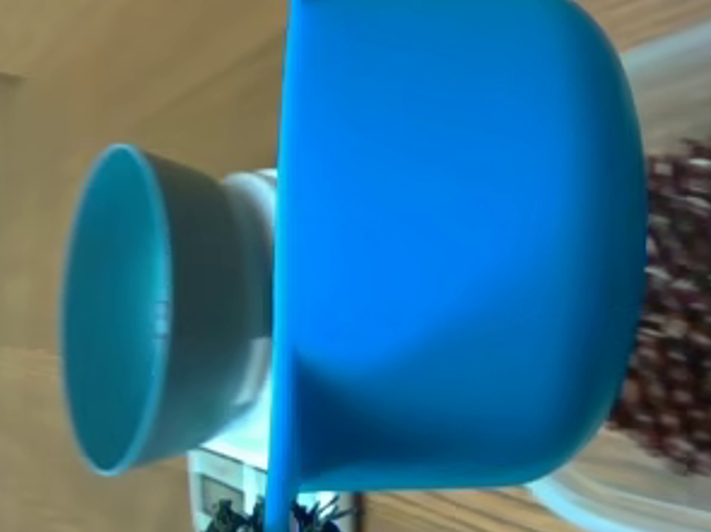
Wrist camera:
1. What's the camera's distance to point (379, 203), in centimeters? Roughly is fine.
The depth is 10 centimeters.
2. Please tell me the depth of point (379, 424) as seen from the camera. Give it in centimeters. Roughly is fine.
About 10 centimeters from the camera.
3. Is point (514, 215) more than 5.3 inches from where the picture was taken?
nope
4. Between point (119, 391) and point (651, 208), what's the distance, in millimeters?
Close to 329 millimeters.
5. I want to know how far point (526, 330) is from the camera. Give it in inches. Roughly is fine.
Looks like 4 inches.
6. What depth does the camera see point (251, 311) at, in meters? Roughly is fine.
The camera is 0.36 meters from point (251, 311).
